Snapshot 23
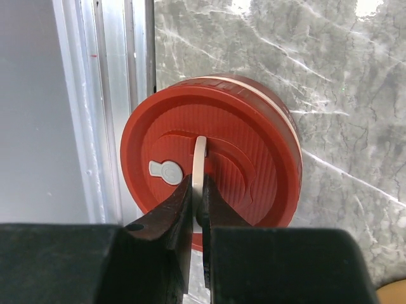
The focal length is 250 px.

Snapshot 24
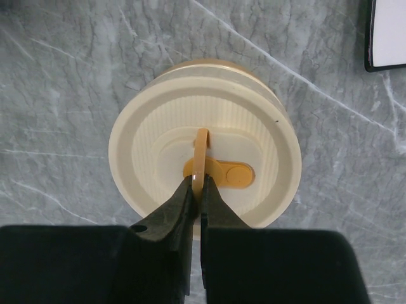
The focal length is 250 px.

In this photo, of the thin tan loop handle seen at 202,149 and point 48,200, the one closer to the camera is the thin tan loop handle seen at 202,149.
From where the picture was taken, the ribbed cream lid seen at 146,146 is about 14.7 cm away.
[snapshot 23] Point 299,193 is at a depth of 13.9 cm.
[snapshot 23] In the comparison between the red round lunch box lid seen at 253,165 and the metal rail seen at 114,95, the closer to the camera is the red round lunch box lid.
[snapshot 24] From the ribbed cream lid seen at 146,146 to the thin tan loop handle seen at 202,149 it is 3.6 cm.
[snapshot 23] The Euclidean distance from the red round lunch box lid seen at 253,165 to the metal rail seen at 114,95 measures 15.0 cm.
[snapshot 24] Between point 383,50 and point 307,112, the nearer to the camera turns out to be point 383,50.
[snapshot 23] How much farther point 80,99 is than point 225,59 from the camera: 5.4 cm.
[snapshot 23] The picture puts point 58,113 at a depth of 25.5 cm.
